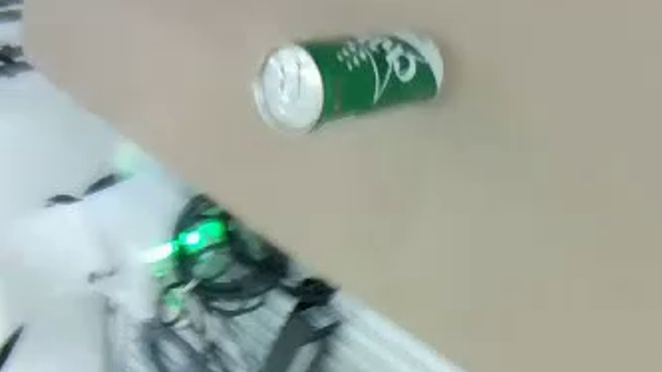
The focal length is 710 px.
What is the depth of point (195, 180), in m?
0.684
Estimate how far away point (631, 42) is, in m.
0.415
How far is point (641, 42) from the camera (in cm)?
41.1
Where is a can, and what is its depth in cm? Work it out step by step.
Pixel: (315, 82)
Endpoints: (338, 39), (358, 114)
Apparent span = sqrt((358 - 338)^2 + (114 - 39)^2) = 78 px
Physical span: about 4.7 cm
Depth = focal length * physical span / apparent span = 710 * 4.7 / 78 = 42.8 cm
